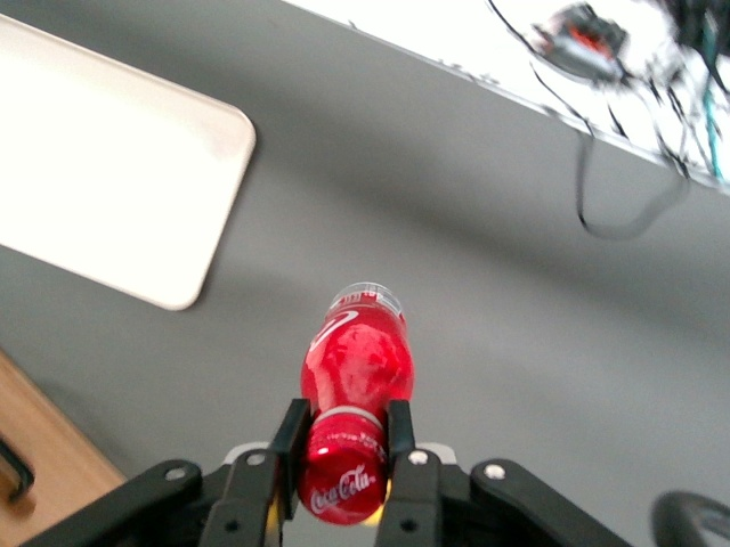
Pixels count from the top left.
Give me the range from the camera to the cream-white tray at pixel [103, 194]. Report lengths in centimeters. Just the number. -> 55.8
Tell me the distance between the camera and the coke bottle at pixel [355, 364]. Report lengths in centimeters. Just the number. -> 15.7
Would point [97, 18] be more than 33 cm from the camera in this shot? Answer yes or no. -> yes
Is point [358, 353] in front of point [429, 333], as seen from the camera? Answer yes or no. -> yes
